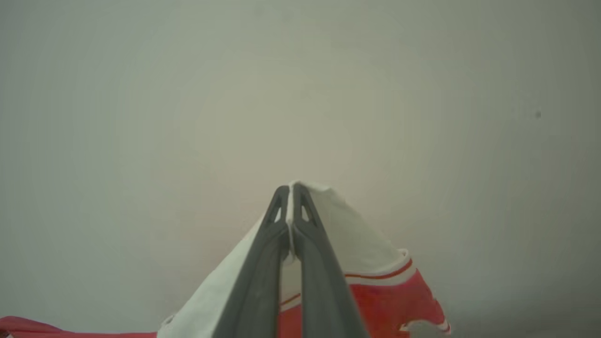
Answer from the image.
Depth reading at the point at <146, 98>? Use a full sentence.
The point at <146, 98> sits 35.1 centimeters from the camera.

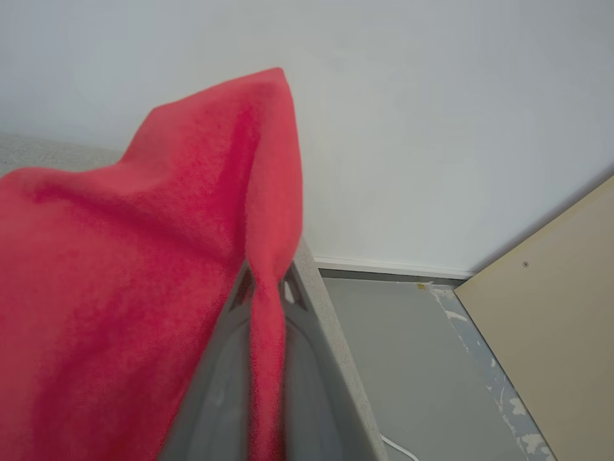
Depth reading at the point at <169, 25>? Use a full sentence.
The point at <169, 25> sits 31.0 centimeters from the camera.

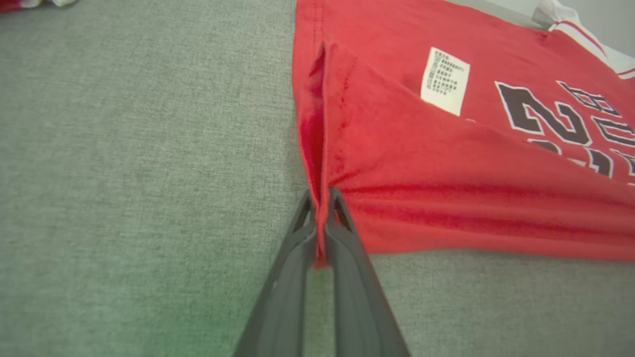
Depth reading at the garment at pixel <446, 163>? Use a full sentence.
The garment at pixel <446, 163> sits 12.1 centimeters from the camera.

